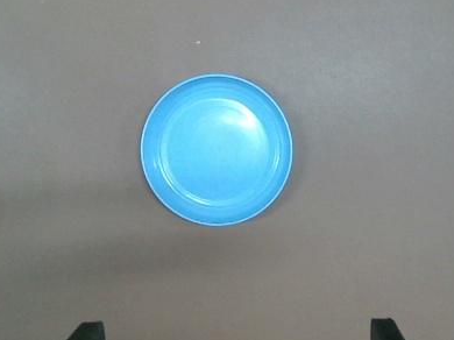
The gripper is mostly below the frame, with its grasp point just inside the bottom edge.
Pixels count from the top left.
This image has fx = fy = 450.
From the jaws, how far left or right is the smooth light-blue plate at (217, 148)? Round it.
5 cm to the left
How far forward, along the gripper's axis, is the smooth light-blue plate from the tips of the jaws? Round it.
~44 cm
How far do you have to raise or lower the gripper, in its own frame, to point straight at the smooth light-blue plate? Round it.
3 cm up
